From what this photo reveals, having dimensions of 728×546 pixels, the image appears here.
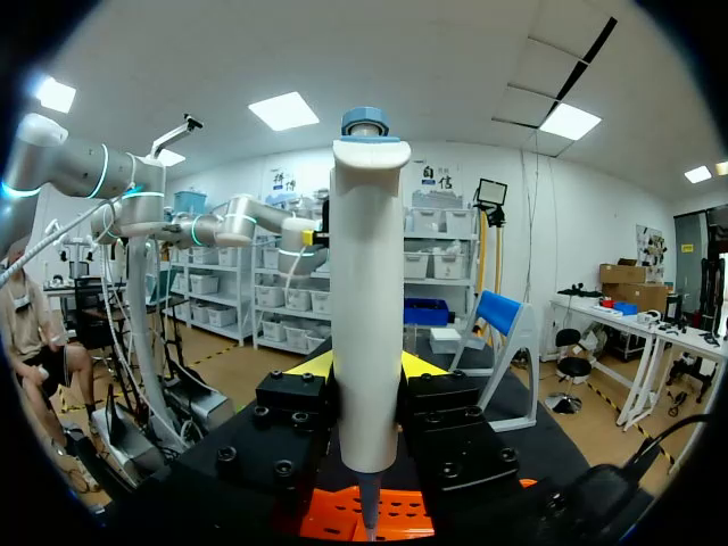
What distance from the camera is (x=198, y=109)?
1666mm

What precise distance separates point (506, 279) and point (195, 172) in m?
5.322

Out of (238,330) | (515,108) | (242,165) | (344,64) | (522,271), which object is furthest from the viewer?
(242,165)

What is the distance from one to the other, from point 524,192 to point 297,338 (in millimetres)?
3167

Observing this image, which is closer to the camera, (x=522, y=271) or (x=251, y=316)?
(x=522, y=271)

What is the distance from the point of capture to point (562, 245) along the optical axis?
91.69 inches

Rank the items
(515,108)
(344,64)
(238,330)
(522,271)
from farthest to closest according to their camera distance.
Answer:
1. (238,330)
2. (522,271)
3. (515,108)
4. (344,64)

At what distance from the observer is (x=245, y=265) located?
2.726 meters

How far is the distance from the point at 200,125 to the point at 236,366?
2160mm

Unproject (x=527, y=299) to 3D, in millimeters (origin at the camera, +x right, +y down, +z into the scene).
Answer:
(1876, 403, 2386)

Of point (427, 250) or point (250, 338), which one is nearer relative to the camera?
point (427, 250)

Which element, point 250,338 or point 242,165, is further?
point 242,165

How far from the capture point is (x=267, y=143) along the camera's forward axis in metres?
2.768

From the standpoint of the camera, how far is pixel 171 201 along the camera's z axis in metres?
3.534

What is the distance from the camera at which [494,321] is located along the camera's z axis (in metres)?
0.469

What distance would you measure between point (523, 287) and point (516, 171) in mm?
1449

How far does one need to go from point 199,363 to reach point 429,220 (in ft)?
8.891

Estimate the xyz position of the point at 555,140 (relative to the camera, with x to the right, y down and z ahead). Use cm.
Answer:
(226.3, -152.1, 194.7)

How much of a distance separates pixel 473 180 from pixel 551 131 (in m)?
1.204

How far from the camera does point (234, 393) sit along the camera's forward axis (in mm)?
1512

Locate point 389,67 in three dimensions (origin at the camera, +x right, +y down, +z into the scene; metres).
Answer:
(0.164, -1.589, 1.436)

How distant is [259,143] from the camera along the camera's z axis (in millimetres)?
2738

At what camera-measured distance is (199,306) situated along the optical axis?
277.8 cm
